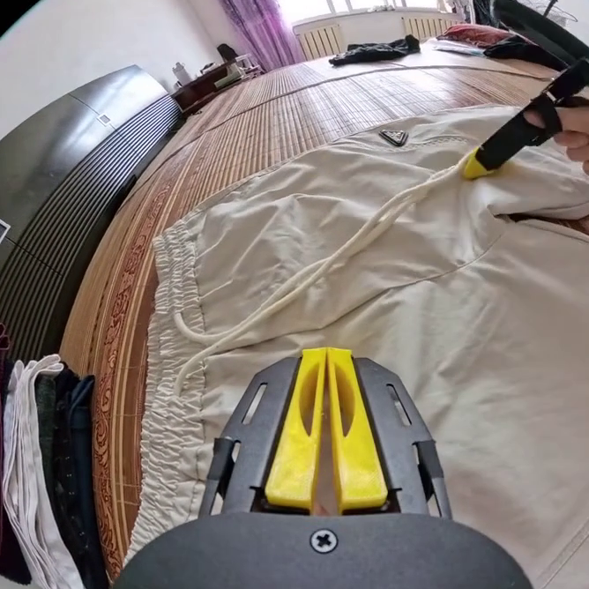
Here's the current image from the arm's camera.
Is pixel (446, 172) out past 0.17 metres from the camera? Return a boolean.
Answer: true
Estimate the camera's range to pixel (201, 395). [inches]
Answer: 9.9 inches
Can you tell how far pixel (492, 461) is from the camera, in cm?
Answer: 12.1 centimetres
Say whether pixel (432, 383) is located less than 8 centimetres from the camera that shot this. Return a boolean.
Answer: false
